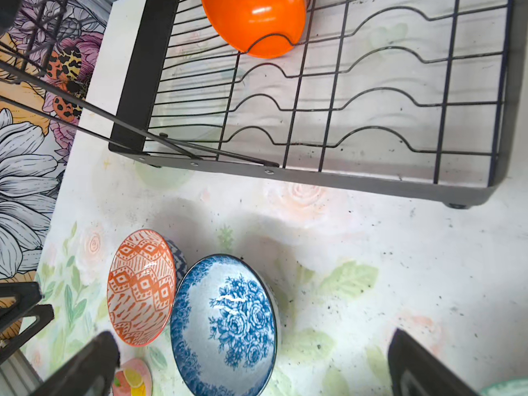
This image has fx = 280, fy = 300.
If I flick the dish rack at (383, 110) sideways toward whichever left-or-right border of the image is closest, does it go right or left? right
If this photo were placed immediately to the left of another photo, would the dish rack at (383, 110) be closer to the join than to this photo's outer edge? yes
